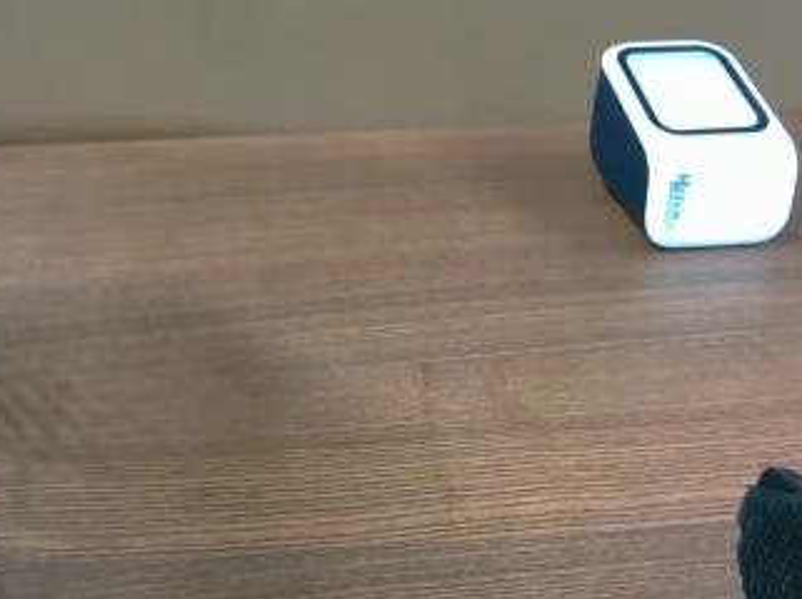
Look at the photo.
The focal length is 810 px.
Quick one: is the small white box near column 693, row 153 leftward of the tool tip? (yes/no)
No
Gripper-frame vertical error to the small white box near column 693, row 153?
8.7 centimetres down
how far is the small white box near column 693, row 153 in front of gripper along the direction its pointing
35.3 centimetres
